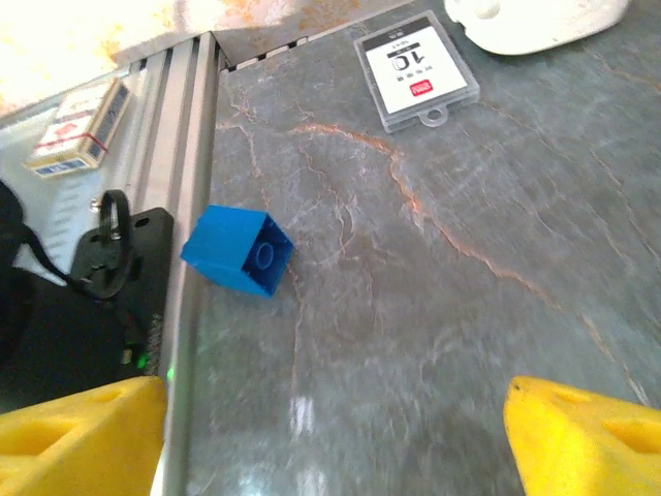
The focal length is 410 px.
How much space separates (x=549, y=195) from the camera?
0.18 meters

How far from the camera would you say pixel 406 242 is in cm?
19.6

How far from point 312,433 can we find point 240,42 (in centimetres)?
36.8

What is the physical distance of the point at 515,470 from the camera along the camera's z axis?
0.449ft

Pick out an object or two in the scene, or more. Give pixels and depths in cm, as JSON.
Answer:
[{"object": "card box", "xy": [83, 124], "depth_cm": 31.6}]

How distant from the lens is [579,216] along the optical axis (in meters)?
0.17

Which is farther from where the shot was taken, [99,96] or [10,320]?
[99,96]

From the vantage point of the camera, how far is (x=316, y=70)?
292mm

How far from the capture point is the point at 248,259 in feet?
0.63

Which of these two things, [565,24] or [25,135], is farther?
[25,135]

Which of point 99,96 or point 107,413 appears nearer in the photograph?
point 107,413

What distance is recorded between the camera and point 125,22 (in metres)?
0.37

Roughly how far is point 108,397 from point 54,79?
44.8 cm

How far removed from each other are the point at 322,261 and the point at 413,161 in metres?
0.07

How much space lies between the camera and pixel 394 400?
161 mm

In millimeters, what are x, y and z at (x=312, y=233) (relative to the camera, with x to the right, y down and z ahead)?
(-12, -6, 218)

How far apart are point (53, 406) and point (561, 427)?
0.308 ft

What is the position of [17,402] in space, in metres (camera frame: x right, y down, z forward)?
(-0.121, 0.060, 0.153)
